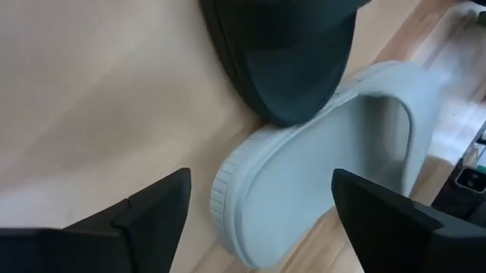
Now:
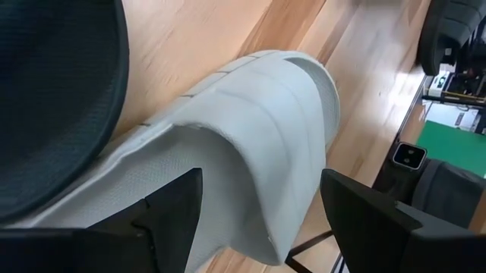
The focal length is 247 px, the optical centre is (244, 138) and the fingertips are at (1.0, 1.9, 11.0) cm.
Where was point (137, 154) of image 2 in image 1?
[339, 107]
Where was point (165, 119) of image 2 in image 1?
[349, 91]
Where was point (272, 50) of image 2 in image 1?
[397, 60]
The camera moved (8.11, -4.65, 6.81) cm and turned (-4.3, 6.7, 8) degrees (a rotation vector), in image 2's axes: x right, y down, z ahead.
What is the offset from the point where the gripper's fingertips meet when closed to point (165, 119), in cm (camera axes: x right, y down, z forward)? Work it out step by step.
Match in image 1: (349, 91)
Lens distortion: small
Corrected for the turn = (349, 91) rotated by (4.3, -6.7, -8) degrees = (310, 62)
Parallax in x = 310 − 165 = 145 px
Pixels from centre = 310 − 244 = 66 px
Depth = (focal length × move right − pixels from centre × move ahead) / parallax = (247 × 8.11 − 66 × 6.81) / 145 = (2003.17 − 449.46) / 145 = 1553.71 / 145 = 10.7 cm
Right of the camera = (x − centre x) × depth / focal length = (165 − 244) × 10.7 / 247 = -3.4 cm
Down from the camera = (y − centre y) × depth / focal length = (119 − 138) × 10.7 / 247 = -0.8 cm
From the fingertips = (right, down, depth) − fingertips = (-3.4, -0.8, 10.7) − (1.0, 1.9, 11.0) = (-4.4, -2.7, -0.3) cm
Would closing now pinch that exact spot? no
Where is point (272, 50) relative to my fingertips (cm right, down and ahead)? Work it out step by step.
Match in image 1: (397, 60)
Lens distortion: small
Corrected for the turn = (397, 60) rotated by (4.3, -6.7, -8) degrees = (350, 26)
Parallax in x = 350 − 272 = 78 px
Pixels from centre = 350 − 244 = 106 px
Depth = (focal length × move right − pixels from centre × move ahead) / parallax = (247 × 8.11 − 106 × 6.81) / 78 = (2003.17 − 721.86) / 78 = 1281.31 / 78 = 16.4 cm
Right of the camera = (x − centre x) × depth / focal length = (272 − 244) × 16.4 / 247 = 1.9 cm
Down from the camera = (y − centre y) × depth / focal length = (50 − 138) × 16.4 / 247 = -5.8 cm
From the fingertips = (right, down, depth) − fingertips = (1.9, -5.8, 16.4) − (1.0, 1.9, 11.0) = (0.9, -7.7, 5.4) cm
Would closing now pinch that exact spot? no
